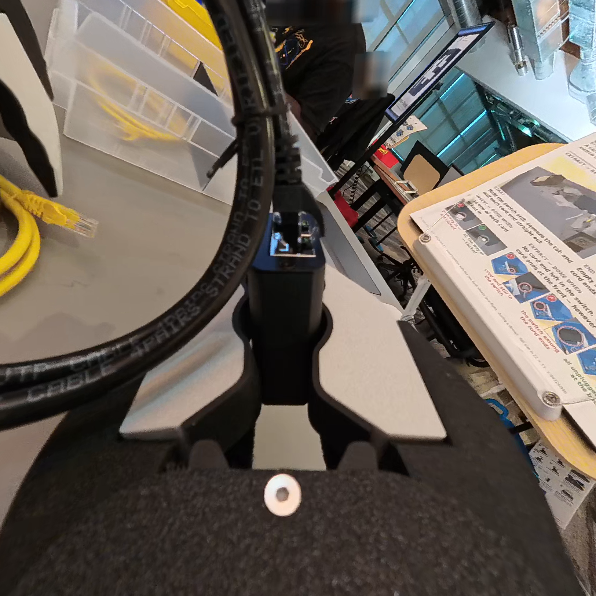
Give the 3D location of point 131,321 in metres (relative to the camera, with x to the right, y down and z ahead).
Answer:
(-0.109, 0.015, 0.187)

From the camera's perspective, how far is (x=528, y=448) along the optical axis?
6.185ft

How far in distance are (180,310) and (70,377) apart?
25mm

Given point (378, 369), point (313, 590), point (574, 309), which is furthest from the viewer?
point (574, 309)

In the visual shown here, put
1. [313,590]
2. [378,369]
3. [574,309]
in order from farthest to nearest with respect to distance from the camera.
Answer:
[574,309]
[378,369]
[313,590]

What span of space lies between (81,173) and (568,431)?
1.498ft

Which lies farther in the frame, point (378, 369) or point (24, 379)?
point (378, 369)

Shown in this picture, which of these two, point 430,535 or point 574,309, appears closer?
point 430,535

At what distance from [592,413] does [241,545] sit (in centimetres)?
33.4

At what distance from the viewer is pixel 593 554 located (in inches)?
92.41

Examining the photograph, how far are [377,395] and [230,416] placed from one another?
3.5 cm

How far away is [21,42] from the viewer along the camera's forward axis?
0.502 feet

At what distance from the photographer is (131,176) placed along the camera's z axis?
0.893 ft

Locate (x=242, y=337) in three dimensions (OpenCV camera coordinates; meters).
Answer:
(-0.017, 0.012, 0.087)

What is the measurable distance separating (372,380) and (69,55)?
0.956 ft

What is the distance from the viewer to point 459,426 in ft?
0.218

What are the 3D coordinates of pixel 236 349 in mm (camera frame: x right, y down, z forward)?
(-17, 14, 82)

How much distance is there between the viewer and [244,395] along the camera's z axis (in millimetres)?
71

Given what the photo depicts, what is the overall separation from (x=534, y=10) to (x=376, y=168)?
298.4 cm

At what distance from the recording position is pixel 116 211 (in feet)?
0.763

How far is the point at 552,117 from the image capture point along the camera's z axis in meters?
4.259

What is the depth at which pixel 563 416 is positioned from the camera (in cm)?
26.6
